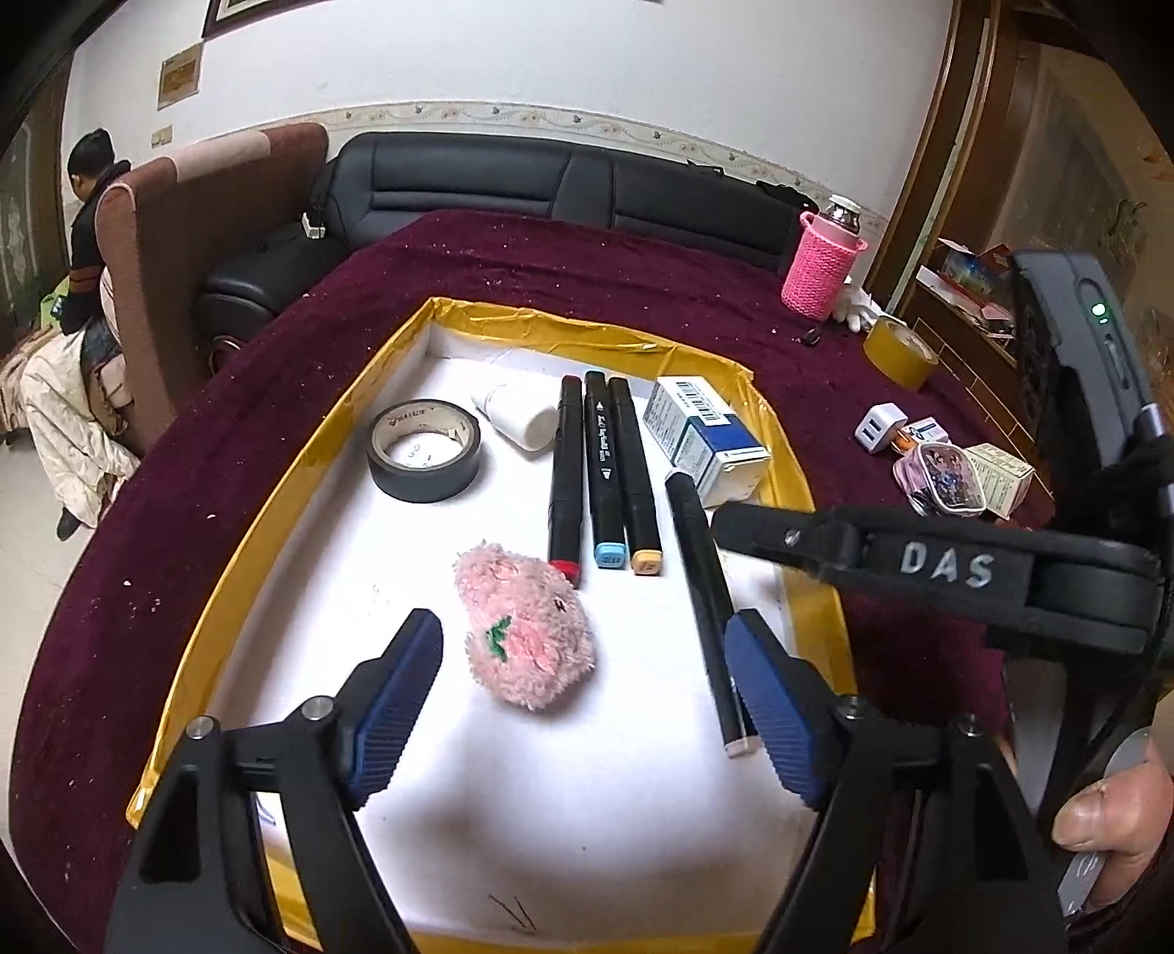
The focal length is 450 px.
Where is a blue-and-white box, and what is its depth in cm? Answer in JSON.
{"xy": [698, 432], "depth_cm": 22.8}
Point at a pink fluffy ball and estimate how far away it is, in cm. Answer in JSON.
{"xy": [527, 643], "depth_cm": 13.3}
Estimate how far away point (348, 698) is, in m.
0.074
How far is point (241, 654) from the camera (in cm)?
12.4
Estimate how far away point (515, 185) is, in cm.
117.7
